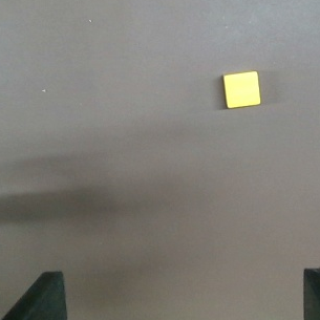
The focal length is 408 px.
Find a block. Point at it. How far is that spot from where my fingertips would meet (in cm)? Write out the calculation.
Where the fingertips would meet: pixel (184, 276), depth ≈ 16.4 cm
Block: pixel (242, 88), depth ≈ 63.1 cm
Ahead = object depth − fingertip depth = 63.1 − 16.4 = 46.7 cm
Right of the fingertips ≈ 6.0 cm
Down from the fingertips ≈ -12.2 cm
Straight-line distance = √(ahead² + right² + down²) = √(46.7² + 6.0² + (-12.2)²) = 48.6 cm
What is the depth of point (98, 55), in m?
0.653
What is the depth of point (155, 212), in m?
0.696
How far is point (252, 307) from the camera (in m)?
0.723
